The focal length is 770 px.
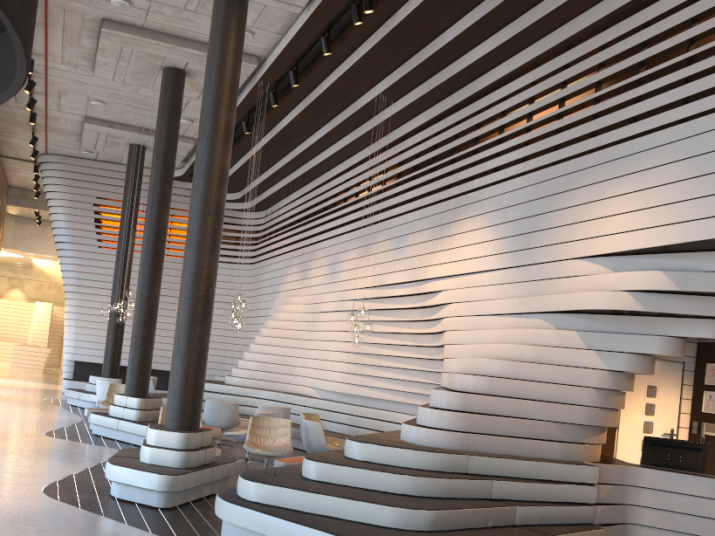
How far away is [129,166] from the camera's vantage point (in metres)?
17.4

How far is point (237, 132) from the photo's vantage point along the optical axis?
16.0m

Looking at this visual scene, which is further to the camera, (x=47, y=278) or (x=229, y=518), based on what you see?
(x=47, y=278)

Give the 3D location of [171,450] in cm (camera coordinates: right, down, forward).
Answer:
(-187, 184, 755)

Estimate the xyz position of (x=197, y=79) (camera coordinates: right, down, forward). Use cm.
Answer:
(-265, -311, 1296)

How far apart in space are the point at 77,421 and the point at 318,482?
881cm

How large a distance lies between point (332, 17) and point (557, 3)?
3.09 m

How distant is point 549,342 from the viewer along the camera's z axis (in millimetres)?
7740

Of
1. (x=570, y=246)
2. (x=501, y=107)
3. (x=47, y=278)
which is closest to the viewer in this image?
(x=570, y=246)

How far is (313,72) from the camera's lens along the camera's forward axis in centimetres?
1200

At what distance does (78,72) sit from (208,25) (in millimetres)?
3692

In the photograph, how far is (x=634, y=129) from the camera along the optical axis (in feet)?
24.0

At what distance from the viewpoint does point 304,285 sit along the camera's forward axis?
15810mm

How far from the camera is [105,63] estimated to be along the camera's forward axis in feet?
41.5

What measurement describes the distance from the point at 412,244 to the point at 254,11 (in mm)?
3864

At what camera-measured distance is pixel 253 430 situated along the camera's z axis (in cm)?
1012

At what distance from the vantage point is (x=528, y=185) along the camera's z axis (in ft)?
28.8

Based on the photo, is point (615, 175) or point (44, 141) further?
point (44, 141)

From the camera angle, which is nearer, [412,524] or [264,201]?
[412,524]

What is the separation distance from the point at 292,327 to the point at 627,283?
365 inches

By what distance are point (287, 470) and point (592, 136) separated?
4.48 metres

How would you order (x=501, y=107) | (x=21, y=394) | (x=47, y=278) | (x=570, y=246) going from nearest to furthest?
(x=570, y=246) → (x=501, y=107) → (x=21, y=394) → (x=47, y=278)

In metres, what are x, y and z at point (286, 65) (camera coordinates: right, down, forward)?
(-1.07, -3.03, 11.83)
